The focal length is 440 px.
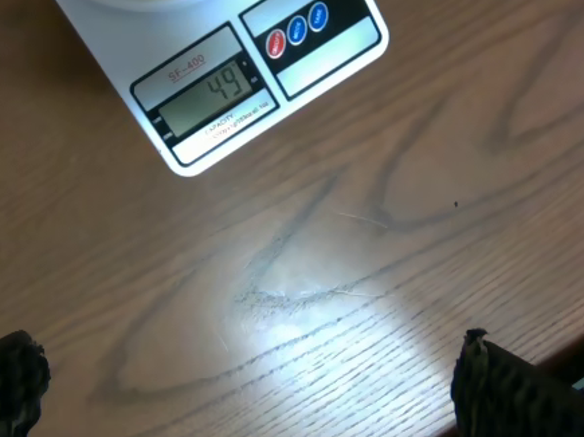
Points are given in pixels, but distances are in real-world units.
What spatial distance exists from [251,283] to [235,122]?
0.102 meters

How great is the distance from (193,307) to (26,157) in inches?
5.42

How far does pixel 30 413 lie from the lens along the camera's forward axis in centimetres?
8.6

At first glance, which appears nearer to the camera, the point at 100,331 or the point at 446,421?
the point at 100,331

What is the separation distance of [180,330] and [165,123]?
13.0 centimetres

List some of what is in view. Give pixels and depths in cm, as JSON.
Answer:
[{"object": "display", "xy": [218, 97], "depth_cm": 24.6}]

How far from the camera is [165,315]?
0.897ft

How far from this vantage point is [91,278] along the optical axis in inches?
10.34

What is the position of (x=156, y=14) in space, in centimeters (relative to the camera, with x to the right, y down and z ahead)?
(-7.3, -11.0, 22.5)

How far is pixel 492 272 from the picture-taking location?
0.306 meters

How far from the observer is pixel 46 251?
0.840 ft

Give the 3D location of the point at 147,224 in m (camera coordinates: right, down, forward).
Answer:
(-0.090, 0.004, 0.264)

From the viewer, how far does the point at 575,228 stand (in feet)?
1.022

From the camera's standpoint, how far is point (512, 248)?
0.306 m

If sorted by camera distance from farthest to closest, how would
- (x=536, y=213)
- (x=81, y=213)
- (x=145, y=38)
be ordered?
(x=536, y=213), (x=81, y=213), (x=145, y=38)

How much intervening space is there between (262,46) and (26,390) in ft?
0.692

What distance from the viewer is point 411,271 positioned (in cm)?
29.6
